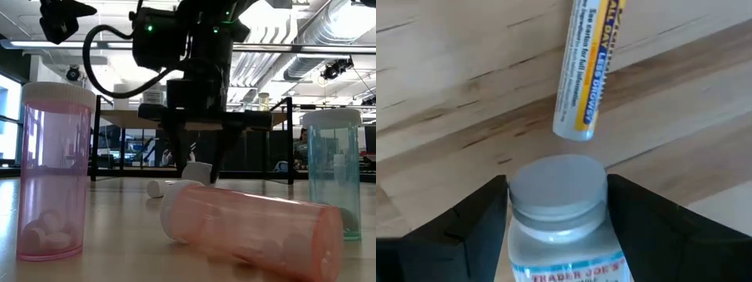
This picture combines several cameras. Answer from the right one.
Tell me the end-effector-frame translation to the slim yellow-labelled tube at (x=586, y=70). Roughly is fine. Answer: The move that takes the tool tip to the slim yellow-labelled tube at (x=586, y=70), in its own frame, is 0.01 m to the right, 0.05 m up and 0.00 m back.
